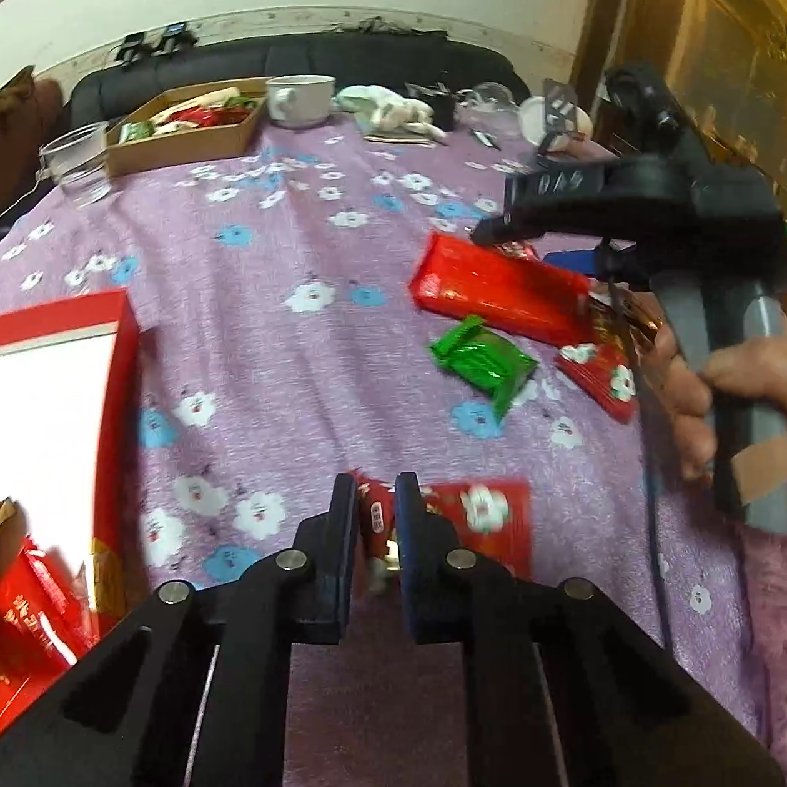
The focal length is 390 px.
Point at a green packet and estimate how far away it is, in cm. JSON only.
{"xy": [484, 360], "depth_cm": 17.9}
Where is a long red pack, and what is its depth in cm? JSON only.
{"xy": [493, 288], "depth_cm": 20.2}
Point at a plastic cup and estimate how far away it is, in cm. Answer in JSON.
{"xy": [78, 163], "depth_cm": 24.1}
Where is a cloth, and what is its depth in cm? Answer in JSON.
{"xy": [393, 110], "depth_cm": 36.6}
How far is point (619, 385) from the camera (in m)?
0.175
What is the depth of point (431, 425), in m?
0.167
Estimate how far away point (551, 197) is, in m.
0.134
